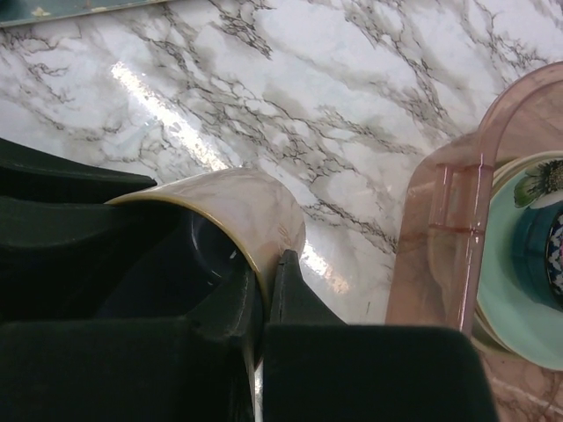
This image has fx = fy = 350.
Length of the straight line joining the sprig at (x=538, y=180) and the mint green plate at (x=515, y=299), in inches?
4.5 inches
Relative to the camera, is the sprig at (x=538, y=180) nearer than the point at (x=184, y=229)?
no
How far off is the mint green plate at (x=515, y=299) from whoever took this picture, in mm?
320 millimetres
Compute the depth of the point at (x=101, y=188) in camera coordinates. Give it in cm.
13.1 centimetres
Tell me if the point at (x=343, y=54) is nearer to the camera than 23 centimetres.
no
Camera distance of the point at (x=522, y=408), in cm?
38.8 centimetres
